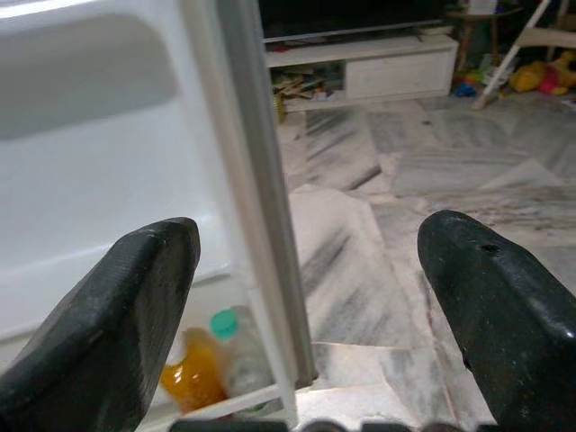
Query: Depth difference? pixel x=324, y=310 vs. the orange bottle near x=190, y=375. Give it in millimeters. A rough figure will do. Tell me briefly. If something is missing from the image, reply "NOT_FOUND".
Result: 597 millimeters.
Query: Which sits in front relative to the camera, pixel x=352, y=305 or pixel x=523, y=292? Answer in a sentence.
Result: Pixel x=523, y=292 is closer.
